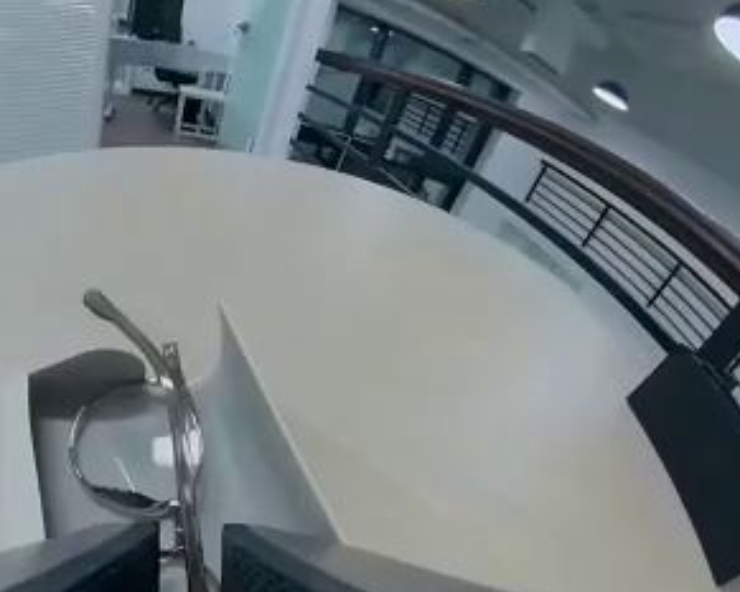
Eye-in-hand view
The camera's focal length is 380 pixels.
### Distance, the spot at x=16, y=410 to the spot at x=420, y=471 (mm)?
200 mm

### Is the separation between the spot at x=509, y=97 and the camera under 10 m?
yes

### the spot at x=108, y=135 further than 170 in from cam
no

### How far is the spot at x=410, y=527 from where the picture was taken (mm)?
The spot at x=410, y=527 sits about 170 mm away.

